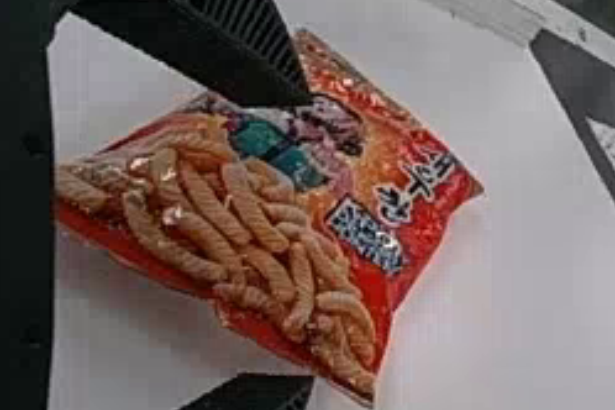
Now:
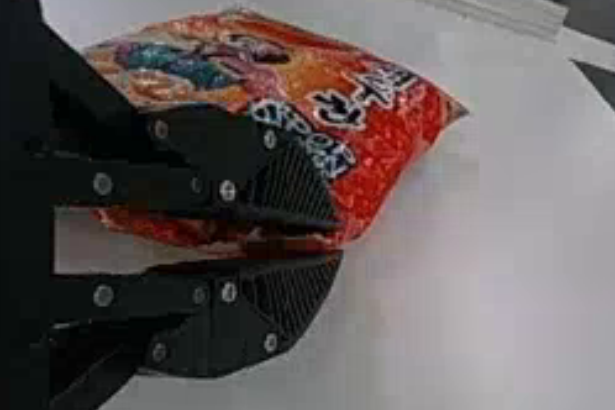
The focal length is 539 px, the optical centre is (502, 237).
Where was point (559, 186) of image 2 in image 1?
[530, 211]
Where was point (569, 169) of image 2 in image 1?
[538, 193]
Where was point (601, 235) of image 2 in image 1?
[560, 261]
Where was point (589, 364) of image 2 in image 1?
[546, 379]
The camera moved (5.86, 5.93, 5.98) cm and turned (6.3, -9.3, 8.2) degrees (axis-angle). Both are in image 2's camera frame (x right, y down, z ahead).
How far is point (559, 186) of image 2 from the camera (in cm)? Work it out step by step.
In image 1: (530, 211)
Lens distortion: small
Without the rotation = (530, 211) rotated by (-6.3, 9.3, -8.2) degrees = (619, 260)
Parallax in y = 260 - 186 = 74 px
Pixels from centre = 260 - 237 = 23 px
Depth = (focal length * move down - pixels from centre * move ahead) / parallax = (539 * 5.93 - 23 * 5.98) / 74 = (3196.27 - 137.54) / 74 = 3058.73 / 74 = 41.3 cm
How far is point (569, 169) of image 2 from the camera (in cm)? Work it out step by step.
In image 1: (538, 193)
Lens distortion: small
Without the rotation = (538, 193) rotated by (-6.3, 9.3, -8.2) degrees = (625, 241)
Parallax in y = 241 - 169 = 72 px
Pixels from centre = 241 - 237 = 4 px
Depth = (focal length * move down - pixels from centre * move ahead) / parallax = (539 * 5.93 - 4 * 5.98) / 72 = (3196.27 - 23.92) / 72 = 3172.35 / 72 = 44.1 cm
